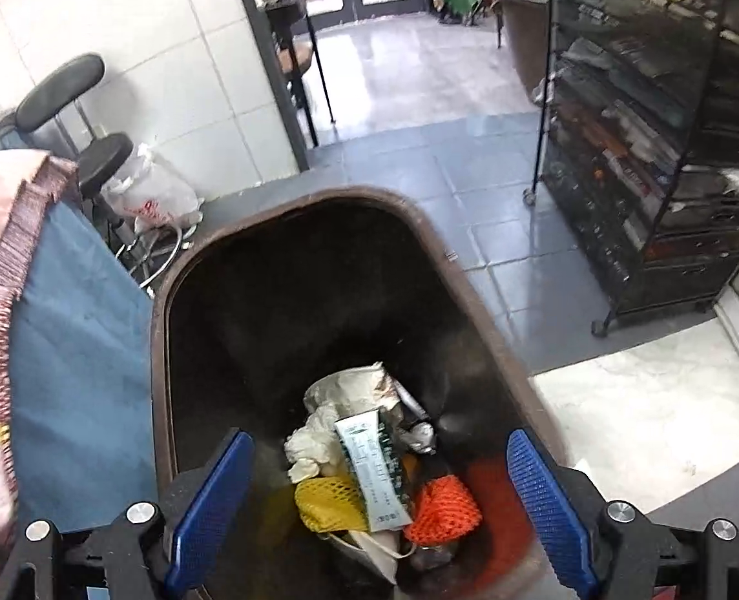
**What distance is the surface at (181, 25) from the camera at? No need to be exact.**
83 cm

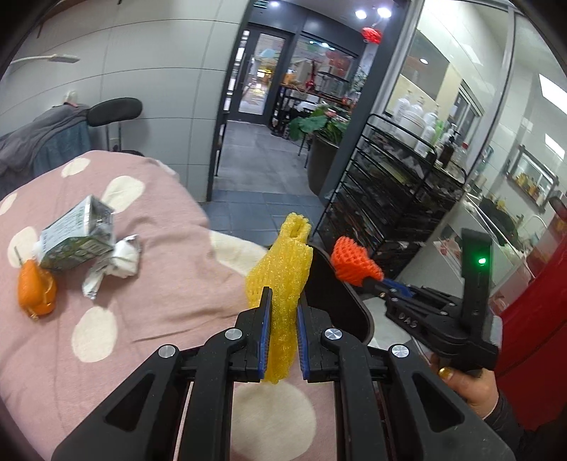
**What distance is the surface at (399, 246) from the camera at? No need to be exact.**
93 cm

